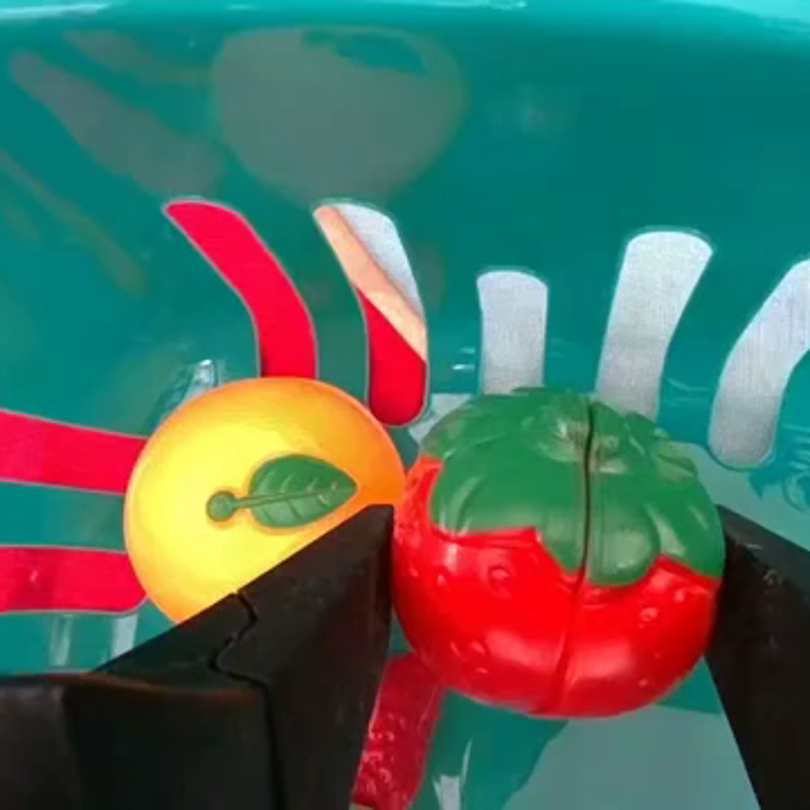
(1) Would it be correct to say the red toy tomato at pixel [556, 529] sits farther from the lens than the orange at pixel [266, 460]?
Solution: no
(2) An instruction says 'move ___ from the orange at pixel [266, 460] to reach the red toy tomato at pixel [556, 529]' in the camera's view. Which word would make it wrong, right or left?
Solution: left
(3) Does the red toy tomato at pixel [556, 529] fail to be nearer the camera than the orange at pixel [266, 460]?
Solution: no
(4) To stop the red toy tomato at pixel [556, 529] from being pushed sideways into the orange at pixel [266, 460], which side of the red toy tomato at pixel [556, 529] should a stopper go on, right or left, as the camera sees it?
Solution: left
